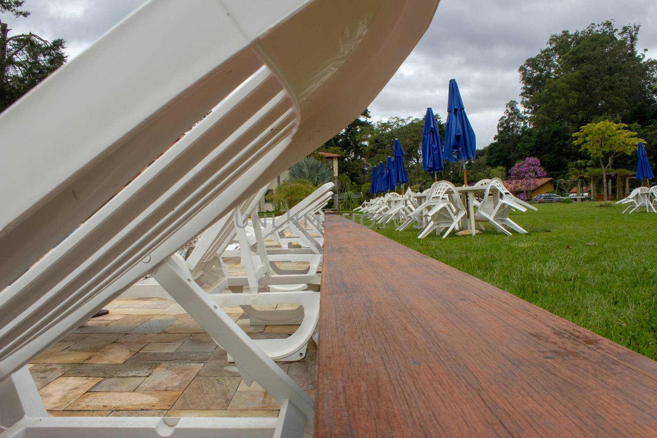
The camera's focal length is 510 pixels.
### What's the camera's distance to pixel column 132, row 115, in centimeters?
119.6

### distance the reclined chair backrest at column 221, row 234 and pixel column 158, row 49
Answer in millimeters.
1818

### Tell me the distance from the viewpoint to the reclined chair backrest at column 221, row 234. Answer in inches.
115.7

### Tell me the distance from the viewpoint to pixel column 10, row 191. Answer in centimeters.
119.6

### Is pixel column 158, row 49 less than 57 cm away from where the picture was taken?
Nope

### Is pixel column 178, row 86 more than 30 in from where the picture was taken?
Yep

